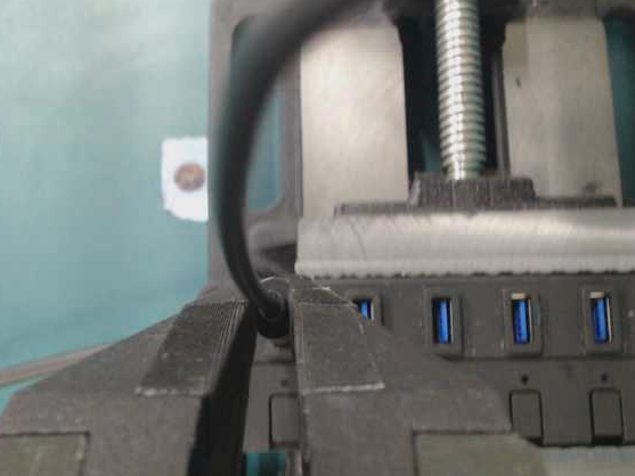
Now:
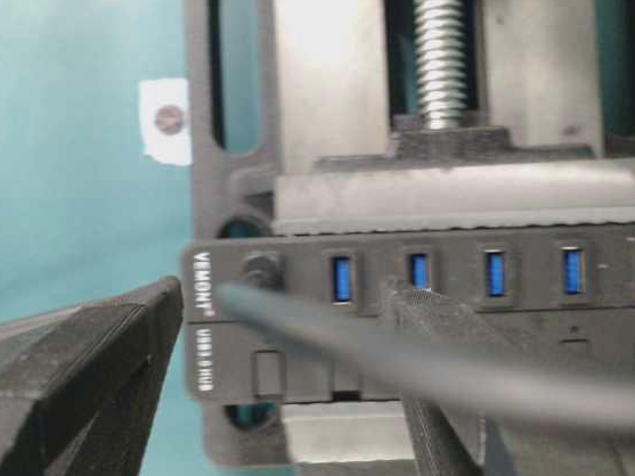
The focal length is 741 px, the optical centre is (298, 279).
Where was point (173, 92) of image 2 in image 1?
[195, 150]
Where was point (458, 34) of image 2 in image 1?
[479, 91]
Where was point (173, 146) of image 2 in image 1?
[192, 201]
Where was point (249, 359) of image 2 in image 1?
[267, 403]
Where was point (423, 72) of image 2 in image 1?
[444, 126]
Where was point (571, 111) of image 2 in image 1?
[590, 167]
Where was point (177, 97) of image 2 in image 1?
[198, 155]
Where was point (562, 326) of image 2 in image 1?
[592, 374]
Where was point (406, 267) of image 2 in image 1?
[430, 311]
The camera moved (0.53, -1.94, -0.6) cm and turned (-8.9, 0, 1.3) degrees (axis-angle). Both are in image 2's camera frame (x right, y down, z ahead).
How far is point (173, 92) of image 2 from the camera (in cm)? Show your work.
Match in image 1: (195, 150)
Lens distortion: small
Without the rotation = (195, 150) rotated by (8.9, 0, -1.3) degrees = (186, 30)
Parallax in y = 30 - 92 = -62 px
Pixels from centre = 30 - 279 = -249 px
Depth = (focal length * move down - pixels from centre * move ahead) / parallax = (741 * (-1.94) - (-249) * (-0.6)) / (-62) = (-1437.54 - 149.4) / (-62) = -1586.94 / (-62) = 25.6 cm
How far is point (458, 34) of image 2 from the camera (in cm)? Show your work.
Match in image 1: (479, 91)
Lens distortion: small
Without the rotation = (479, 91) rotated by (8.9, 0, -1.3) degrees = (483, -42)
Parallax in y = -42 - 34 = -76 px
Pixels from centre = -42 - 279 = -321 px
Depth = (focal length * move down - pixels from centre * move ahead) / parallax = (741 * (-1.94) - (-321) * (-0.6)) / (-76) = (-1437.54 - 192.6) / (-76) = -1630.14 / (-76) = 21.4 cm
